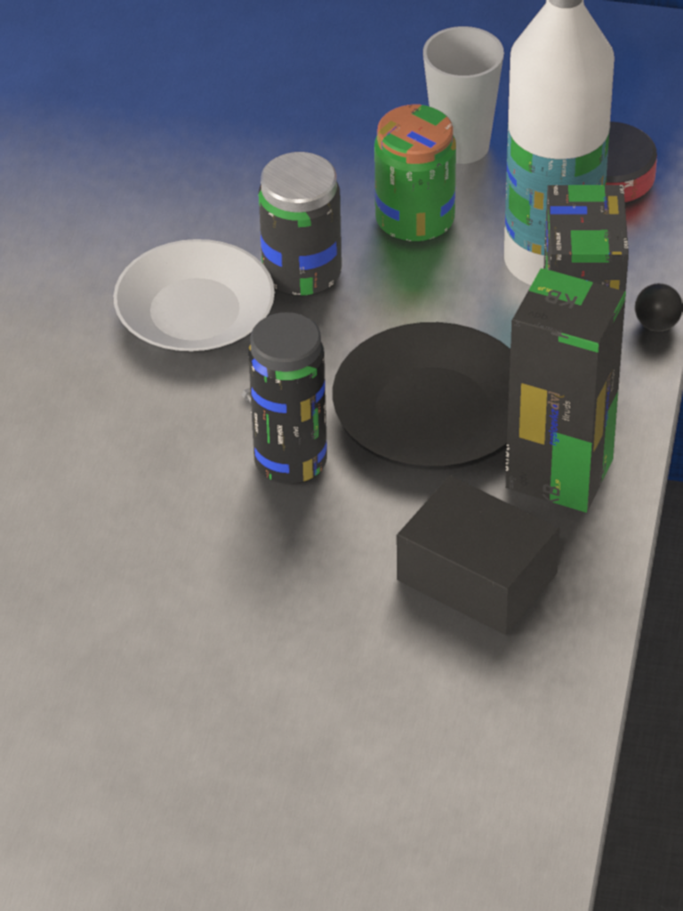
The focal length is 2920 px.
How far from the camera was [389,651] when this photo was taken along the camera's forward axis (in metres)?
2.345

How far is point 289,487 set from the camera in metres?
2.468

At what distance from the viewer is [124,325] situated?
2.574m

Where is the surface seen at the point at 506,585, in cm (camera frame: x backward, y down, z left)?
(-231.5, 10.3, -13.1)

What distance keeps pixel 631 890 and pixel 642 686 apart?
273 mm

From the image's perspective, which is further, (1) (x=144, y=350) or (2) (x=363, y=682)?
(1) (x=144, y=350)

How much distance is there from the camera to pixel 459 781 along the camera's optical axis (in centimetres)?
225.6

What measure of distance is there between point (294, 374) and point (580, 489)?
260 millimetres

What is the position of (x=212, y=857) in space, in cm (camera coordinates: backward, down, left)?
(-221.1, 30.4, 9.7)

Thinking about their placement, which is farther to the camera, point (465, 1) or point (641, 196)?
point (465, 1)

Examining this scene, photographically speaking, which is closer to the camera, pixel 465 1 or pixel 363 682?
pixel 363 682

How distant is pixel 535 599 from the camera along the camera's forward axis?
2379 mm

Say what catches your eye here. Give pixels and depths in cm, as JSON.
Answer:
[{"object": "ball", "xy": [658, 307], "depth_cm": 255.9}]

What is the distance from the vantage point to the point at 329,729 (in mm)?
2293

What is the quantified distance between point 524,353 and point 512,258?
306 mm

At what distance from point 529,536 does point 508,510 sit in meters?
0.032

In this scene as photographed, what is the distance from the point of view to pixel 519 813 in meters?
2.234

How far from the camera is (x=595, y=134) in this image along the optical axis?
8.235 feet
